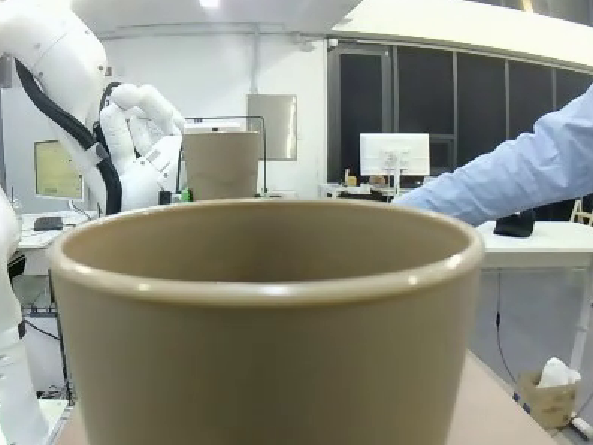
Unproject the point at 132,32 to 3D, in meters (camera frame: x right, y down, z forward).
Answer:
(-1.767, -2.169, 5.541)

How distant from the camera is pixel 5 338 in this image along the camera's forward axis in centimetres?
71.4

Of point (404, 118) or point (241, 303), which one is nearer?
point (241, 303)

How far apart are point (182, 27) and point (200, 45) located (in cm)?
29.1

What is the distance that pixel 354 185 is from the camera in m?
5.366

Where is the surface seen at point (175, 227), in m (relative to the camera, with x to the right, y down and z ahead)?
(-0.027, 0.001, 0.119)

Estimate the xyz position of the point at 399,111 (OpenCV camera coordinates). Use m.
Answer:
(1.184, -1.270, 5.952)

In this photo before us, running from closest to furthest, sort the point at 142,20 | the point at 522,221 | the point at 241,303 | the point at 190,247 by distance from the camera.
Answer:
the point at 241,303 → the point at 190,247 → the point at 522,221 → the point at 142,20

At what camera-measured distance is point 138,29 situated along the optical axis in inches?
218.03

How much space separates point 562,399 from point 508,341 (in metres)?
1.215

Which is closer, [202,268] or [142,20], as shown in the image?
[202,268]

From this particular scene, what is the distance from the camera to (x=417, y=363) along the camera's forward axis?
73 mm

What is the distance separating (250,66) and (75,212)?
10.598 ft

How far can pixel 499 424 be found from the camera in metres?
0.609

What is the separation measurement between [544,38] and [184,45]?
4171 mm

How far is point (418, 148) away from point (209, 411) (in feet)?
16.415

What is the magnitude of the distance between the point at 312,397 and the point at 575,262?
2028 mm

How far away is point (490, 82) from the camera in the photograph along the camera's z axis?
19.607ft

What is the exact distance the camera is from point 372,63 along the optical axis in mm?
5860

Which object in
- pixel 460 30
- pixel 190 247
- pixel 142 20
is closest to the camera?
pixel 190 247

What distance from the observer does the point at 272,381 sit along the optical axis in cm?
6.6

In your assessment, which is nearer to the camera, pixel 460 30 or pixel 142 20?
pixel 142 20

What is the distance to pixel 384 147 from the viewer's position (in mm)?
4859
